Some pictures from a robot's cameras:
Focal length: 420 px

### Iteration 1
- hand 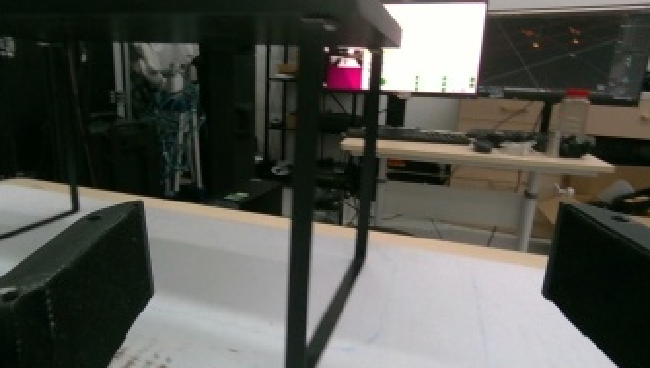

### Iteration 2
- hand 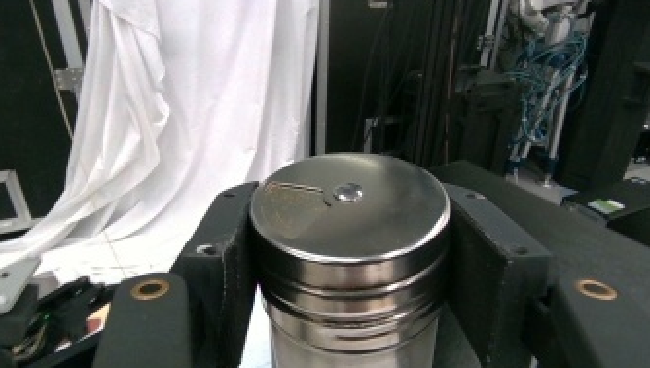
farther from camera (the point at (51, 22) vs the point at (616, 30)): The point at (616, 30).
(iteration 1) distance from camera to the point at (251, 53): 8.4 ft.
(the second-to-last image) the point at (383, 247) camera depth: 1.5 ft.
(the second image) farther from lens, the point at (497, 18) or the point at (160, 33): The point at (497, 18).
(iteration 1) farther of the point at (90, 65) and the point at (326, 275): The point at (90, 65).
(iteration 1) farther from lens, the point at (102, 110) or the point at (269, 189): The point at (102, 110).
